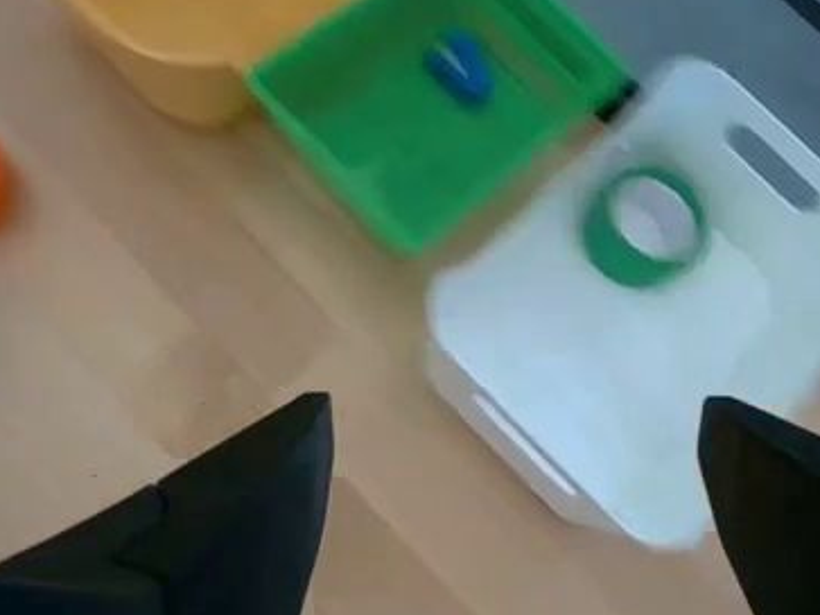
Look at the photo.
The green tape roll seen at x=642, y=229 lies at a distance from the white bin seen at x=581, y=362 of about 76 mm.
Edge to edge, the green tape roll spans 63 mm.
